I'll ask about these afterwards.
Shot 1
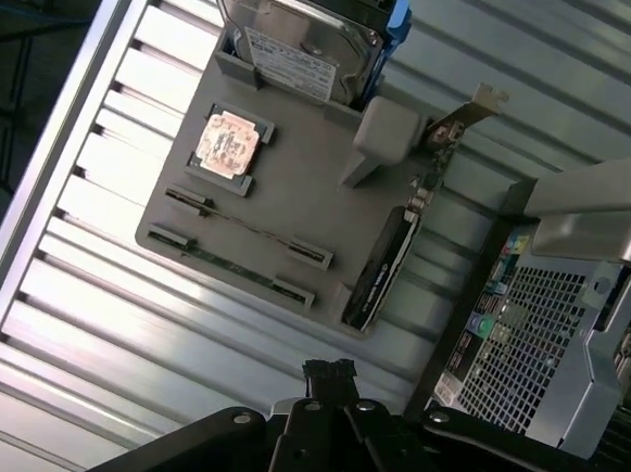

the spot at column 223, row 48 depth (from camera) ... 324 mm.
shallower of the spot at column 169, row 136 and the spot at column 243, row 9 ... The spot at column 243, row 9.
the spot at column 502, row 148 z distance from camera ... 376 mm.
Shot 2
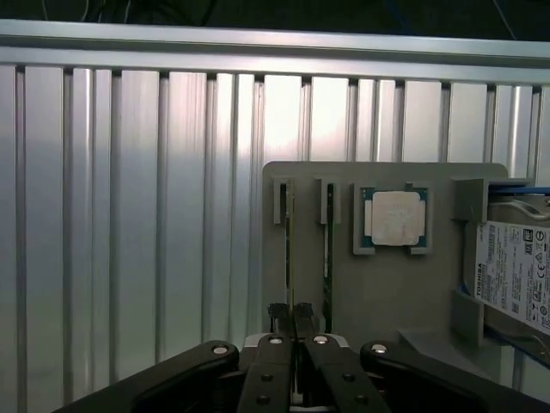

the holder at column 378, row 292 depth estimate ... 285 mm.
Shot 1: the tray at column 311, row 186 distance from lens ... 361 mm.
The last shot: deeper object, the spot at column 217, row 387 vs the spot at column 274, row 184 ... The spot at column 274, row 184.
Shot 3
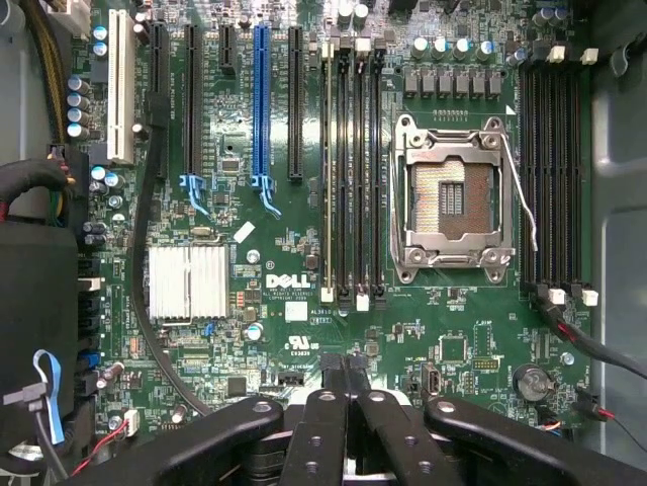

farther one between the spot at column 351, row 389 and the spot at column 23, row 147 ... The spot at column 23, row 147.
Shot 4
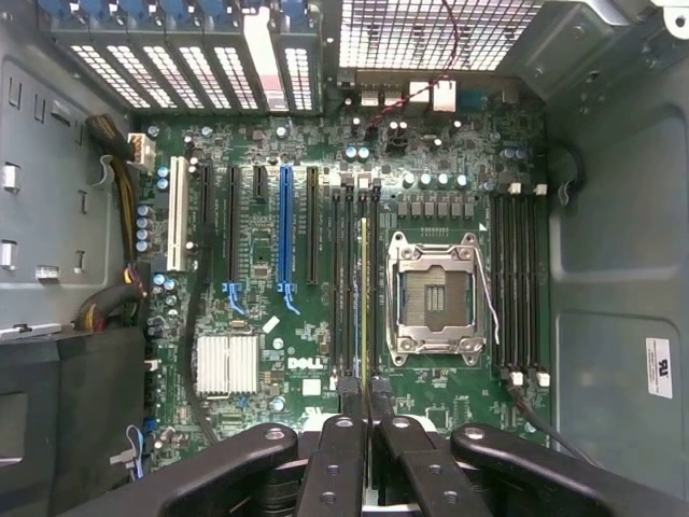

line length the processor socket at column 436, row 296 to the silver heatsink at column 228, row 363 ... 165 mm.
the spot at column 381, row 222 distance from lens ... 332 mm.
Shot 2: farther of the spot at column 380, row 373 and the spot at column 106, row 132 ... The spot at column 106, row 132.
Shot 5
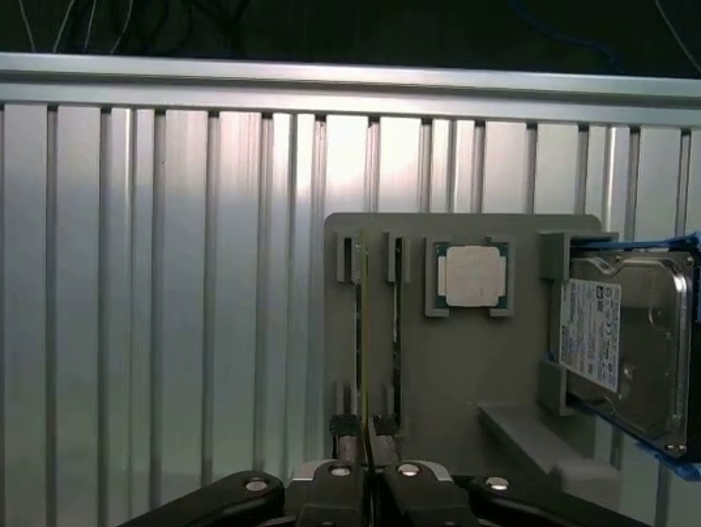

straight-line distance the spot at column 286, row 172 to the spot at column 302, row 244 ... 55 mm.
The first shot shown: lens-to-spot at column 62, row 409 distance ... 366 mm.
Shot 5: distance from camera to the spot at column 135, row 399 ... 384 mm.
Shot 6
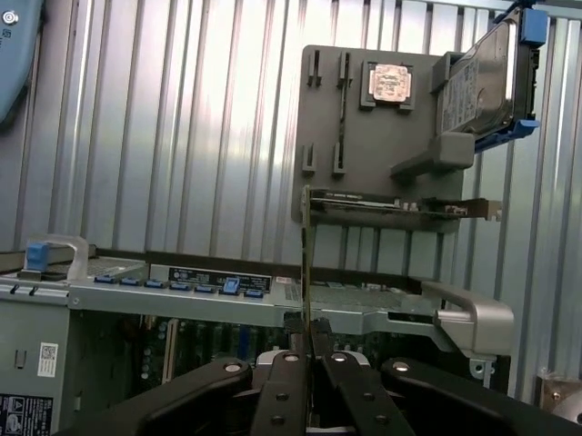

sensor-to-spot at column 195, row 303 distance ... 268 mm.
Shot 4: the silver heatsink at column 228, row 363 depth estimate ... 317 mm.
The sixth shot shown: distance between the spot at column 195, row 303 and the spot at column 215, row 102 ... 272 mm.
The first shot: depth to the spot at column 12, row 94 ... 1143 mm.
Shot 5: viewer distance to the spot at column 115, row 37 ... 1203 mm.
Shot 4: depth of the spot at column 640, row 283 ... 238 mm.
